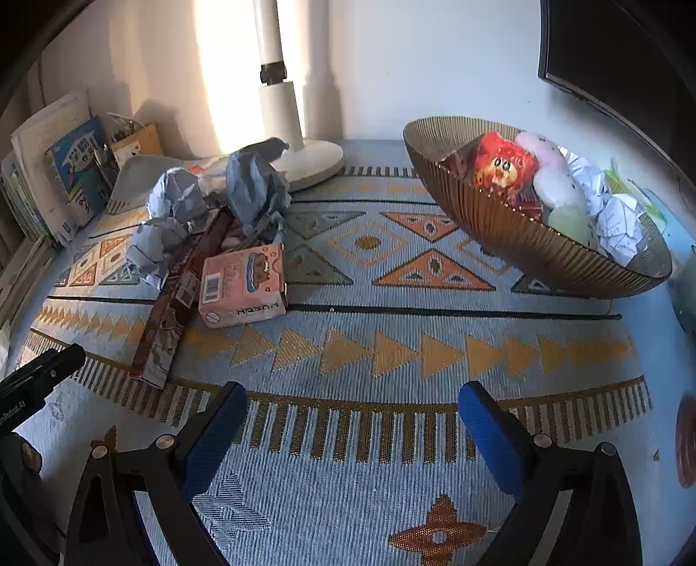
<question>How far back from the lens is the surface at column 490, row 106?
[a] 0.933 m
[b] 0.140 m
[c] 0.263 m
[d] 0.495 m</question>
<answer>[c] 0.263 m</answer>
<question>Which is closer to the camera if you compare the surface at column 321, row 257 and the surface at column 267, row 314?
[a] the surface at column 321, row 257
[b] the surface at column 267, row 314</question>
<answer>[b] the surface at column 267, row 314</answer>
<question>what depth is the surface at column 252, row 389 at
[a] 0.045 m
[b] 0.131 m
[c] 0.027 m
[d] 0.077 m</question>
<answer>[b] 0.131 m</answer>
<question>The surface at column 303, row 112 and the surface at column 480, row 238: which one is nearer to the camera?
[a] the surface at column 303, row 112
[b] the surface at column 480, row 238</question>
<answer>[b] the surface at column 480, row 238</answer>
